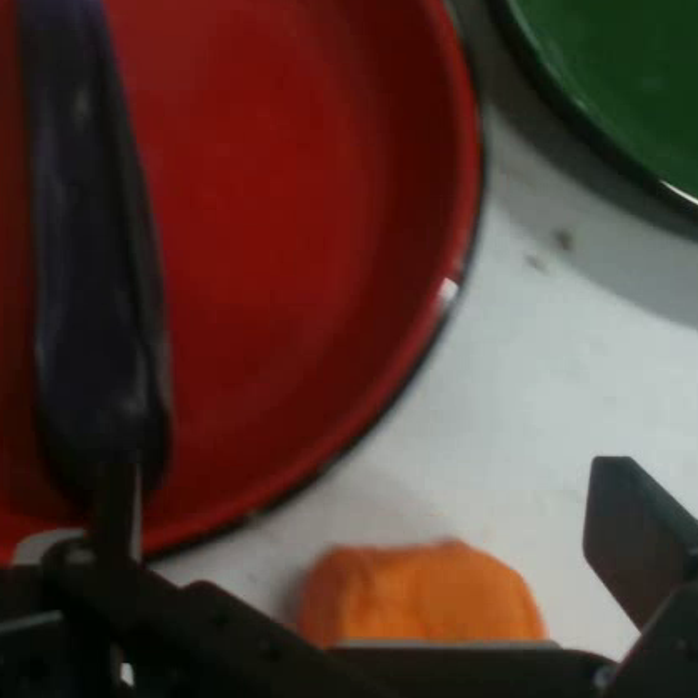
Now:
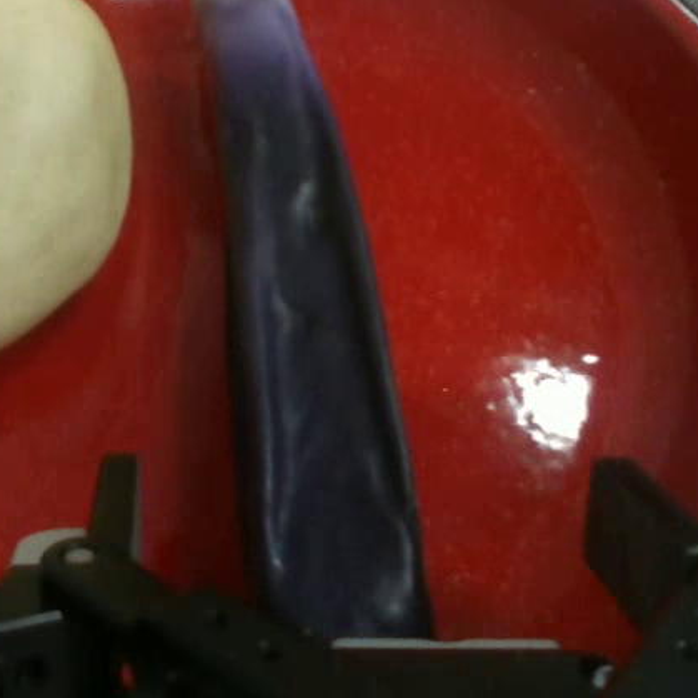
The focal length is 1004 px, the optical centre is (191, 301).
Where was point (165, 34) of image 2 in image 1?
out of view
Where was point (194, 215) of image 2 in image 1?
[11, 115]
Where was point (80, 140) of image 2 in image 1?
out of view
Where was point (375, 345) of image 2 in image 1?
[131, 210]
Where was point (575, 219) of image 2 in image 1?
[321, 107]
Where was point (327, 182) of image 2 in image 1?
[99, 81]
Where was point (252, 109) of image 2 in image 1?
[40, 22]
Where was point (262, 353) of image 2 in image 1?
[43, 221]
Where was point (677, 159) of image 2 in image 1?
[394, 54]
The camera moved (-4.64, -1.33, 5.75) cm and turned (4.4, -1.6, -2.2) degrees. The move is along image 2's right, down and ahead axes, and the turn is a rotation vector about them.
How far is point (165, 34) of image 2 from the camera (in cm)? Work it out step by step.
In image 1: out of view, so can't triangulate
Depth ≈ 28.5 cm
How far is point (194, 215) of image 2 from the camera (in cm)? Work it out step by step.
In image 1: (11, 115)
Lens distortion: small
With the camera's turn undone = (11, 115) rotated by (-4.4, 1.6, 2.2) degrees = (47, 188)
Parallax in x = 47 − 194 = -147 px
Pixels from centre = 47 − 191 = -144 px
Depth = (focal length × move right − pixels from centre × move ahead) / parallax = (1004 × (-4.64) − (-144) × 5.75) / (-147) = (-4658.56 − (-828)) / (-147) = -3830.56 / (-147) = 26.1 cm
